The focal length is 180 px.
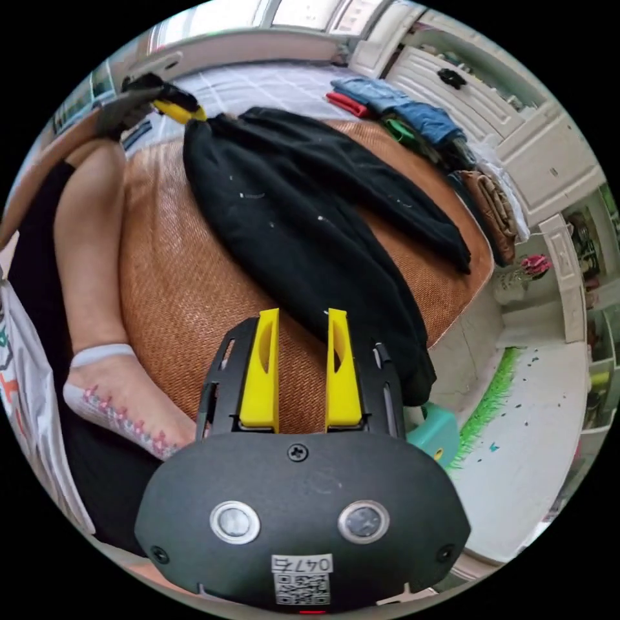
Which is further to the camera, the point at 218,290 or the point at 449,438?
the point at 449,438

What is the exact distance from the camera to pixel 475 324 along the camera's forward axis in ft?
3.564

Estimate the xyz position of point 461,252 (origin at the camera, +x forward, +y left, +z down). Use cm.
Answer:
(32.1, -34.5, -14.2)

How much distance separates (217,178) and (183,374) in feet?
0.958

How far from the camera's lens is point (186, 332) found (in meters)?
0.186

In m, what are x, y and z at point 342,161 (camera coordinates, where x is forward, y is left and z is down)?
(0.278, -0.059, -0.298)

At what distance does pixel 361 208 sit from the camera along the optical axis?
0.986 ft

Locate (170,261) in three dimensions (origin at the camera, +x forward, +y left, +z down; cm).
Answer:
(19.7, 19.4, -7.1)

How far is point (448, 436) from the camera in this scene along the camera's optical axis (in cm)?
50.6

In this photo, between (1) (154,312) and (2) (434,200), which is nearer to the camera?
(1) (154,312)

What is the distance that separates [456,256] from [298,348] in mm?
397

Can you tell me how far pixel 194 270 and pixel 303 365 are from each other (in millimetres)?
188

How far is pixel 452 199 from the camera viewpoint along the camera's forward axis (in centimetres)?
42.9

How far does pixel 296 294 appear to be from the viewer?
0.209 m

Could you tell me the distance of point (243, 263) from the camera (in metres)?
0.217

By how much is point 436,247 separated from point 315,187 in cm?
27.6

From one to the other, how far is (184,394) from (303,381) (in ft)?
0.482

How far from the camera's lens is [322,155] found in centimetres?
26.2

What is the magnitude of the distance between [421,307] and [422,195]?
0.984 ft

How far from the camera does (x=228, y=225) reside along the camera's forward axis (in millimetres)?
213
